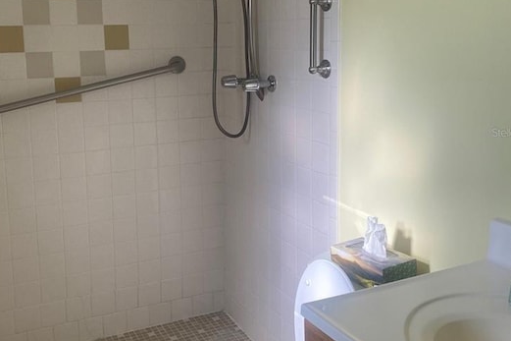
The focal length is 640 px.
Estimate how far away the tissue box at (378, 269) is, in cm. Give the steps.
Edges: (330, 249), (418, 274)
Real size ~ 23.4 cm
Size in the image = sqrt((418 - 330)**2 + (274 - 249)**2) = 91 px
Distance = focal length * real size / size in the image = 640 * 23.4 / 91 = 164.6 cm
